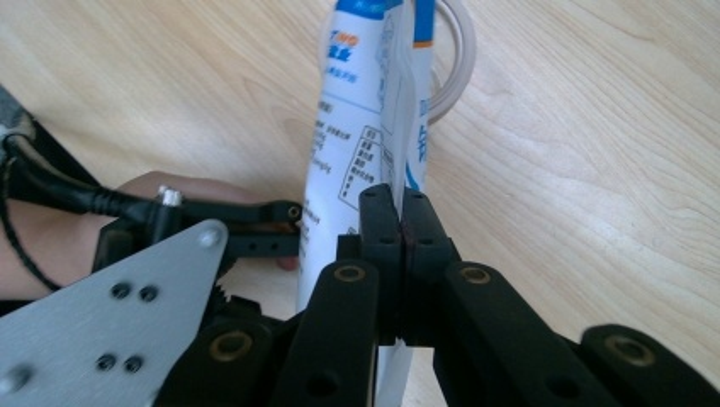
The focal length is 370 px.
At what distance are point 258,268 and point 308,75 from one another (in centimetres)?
15.3

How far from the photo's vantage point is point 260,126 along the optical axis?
0.929 feet

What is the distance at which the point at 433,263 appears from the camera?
0.08m

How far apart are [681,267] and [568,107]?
14.1 cm

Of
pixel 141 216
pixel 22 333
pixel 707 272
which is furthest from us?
pixel 707 272

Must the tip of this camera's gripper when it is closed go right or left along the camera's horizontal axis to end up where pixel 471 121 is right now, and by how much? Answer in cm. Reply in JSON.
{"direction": "right", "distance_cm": 7.4}

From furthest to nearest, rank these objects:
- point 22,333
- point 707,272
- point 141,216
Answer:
1. point 707,272
2. point 141,216
3. point 22,333

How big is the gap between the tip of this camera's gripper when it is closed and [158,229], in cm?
9.9

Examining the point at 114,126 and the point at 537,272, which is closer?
the point at 537,272

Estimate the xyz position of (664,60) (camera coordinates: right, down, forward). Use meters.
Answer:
(0.219, -0.103, 0.263)

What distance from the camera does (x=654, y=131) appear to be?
0.867ft

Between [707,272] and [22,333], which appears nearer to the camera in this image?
[22,333]

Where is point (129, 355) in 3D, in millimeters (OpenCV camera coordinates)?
(-71, 47, 114)

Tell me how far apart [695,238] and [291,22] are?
1.103ft

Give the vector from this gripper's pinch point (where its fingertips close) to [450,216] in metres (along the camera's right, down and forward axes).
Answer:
(0.059, 0.003, 0.162)

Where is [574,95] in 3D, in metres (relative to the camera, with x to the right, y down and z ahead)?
(0.157, -0.079, 0.268)

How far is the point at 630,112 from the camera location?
265mm

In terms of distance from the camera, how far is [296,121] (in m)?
0.28

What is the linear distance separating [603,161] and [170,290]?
0.29 metres

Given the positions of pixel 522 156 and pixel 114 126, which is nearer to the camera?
pixel 522 156

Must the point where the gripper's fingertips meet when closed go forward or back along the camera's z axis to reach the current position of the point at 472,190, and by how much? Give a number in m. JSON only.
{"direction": "forward", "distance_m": 0.161}

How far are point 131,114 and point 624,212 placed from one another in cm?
38.2

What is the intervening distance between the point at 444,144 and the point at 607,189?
12.2 centimetres

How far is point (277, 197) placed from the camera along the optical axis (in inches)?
11.15

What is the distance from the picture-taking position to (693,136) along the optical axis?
0.26m

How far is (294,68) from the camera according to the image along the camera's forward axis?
0.922 feet

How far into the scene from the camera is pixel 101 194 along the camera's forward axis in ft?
0.49
